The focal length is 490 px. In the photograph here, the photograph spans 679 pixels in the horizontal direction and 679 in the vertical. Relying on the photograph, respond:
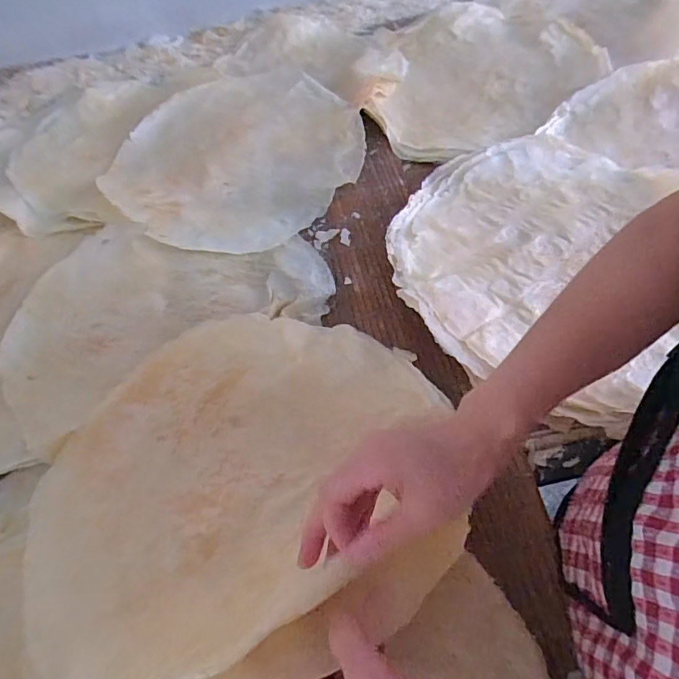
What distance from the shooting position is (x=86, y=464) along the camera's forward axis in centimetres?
43.7

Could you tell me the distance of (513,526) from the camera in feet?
1.288

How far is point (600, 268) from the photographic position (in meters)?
0.326

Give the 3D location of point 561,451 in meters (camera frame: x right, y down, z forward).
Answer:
(0.199, 0.101, 0.433)

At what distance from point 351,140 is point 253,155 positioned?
0.134 meters

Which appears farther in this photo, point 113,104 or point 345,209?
point 113,104

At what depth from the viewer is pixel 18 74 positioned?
0.833 m

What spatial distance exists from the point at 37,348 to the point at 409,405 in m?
0.394

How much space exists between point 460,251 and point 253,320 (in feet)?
0.800

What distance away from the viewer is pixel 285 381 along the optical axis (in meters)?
0.476

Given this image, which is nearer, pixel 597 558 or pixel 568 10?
pixel 597 558

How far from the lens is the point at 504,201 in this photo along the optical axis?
594mm

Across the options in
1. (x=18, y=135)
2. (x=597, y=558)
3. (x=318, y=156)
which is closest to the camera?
(x=597, y=558)

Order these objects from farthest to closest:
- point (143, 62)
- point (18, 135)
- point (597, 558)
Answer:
point (143, 62) → point (18, 135) → point (597, 558)

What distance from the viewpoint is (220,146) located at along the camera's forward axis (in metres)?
0.673

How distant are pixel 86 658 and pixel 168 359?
25.3cm

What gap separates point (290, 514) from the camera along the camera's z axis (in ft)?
1.321

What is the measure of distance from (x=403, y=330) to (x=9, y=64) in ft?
2.733

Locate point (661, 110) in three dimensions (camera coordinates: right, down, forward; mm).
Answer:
(416, -295, 625)

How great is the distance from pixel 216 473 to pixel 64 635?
0.153 metres

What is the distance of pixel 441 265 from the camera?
53.7 centimetres

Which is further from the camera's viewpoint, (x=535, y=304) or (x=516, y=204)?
(x=516, y=204)

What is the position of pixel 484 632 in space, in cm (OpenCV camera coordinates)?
(10.6, 21.4, 35.3)
